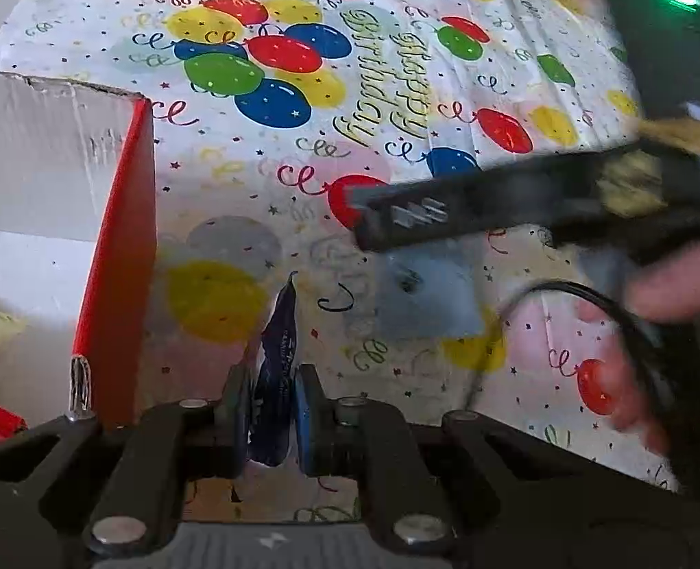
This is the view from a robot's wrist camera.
**Question:** The red box @ (116, 238) to the dark blue packet @ (277, 348), how far? Round it.
**Answer:** Roughly 2 in

**Question:** I need to know if the red box @ (116, 238) is closer than 10 in to the camera. (yes/no)
**Answer:** Yes

**Question:** please estimate depth for the dark blue packet @ (277, 348)
Round it.
**Answer:** Roughly 5 in

